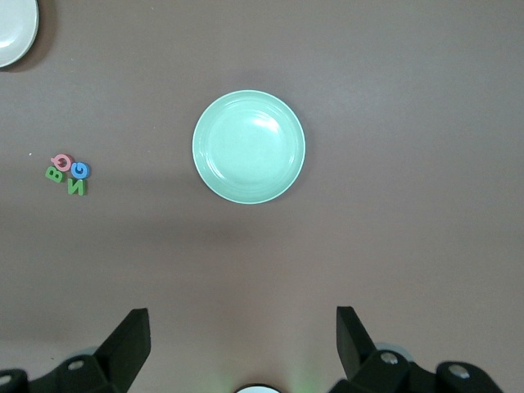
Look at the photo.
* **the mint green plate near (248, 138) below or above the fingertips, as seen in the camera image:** Above
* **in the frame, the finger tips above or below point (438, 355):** Above
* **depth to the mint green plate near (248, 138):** 57.4 cm
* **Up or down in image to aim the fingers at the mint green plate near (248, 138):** Up
